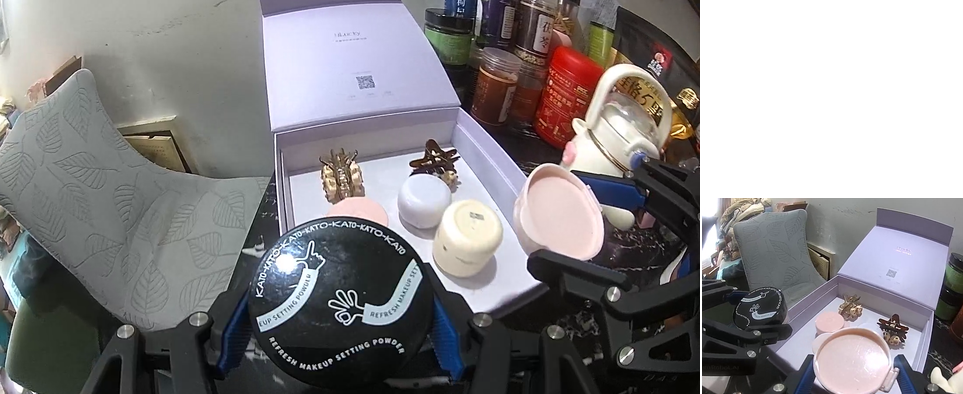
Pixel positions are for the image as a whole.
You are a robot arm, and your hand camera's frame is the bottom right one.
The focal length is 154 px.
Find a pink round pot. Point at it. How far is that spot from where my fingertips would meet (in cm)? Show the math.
Where the fingertips would meet: at (856, 359), depth ≈ 12.9 cm
Pink round pot: at (830, 322), depth ≈ 25.8 cm
Forward = object depth − fingertip depth = 25.8 − 12.9 = 12.9 cm
Right of the fingertips ≈ -4.3 cm
Down from the fingertips ≈ -2.7 cm
Distance = √(forward² + right² + down²) = √(12.9² + (-4.3)² + (-2.7)²) = 13.9 cm
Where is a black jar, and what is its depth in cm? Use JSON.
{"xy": [760, 307], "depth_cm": 14.2}
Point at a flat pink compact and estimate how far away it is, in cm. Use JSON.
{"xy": [854, 364], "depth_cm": 10.8}
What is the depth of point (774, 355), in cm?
18.5
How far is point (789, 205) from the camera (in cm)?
74.6
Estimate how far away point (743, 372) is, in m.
0.086
